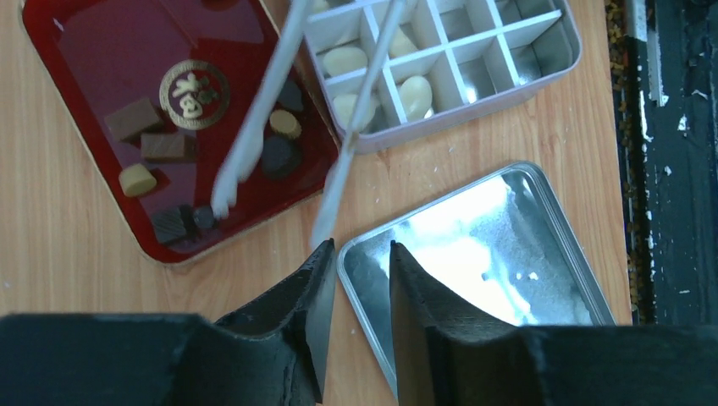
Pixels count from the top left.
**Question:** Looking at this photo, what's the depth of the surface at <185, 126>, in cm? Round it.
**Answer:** About 29 centimetres.

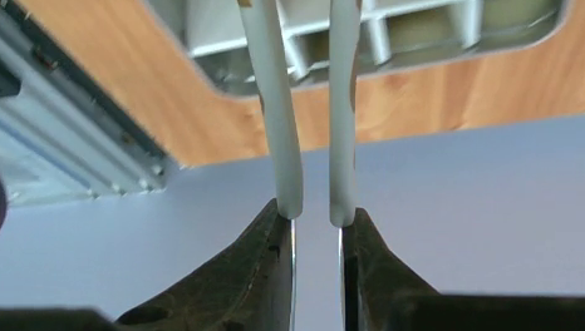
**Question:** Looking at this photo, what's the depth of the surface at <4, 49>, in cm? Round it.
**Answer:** About 35 centimetres.

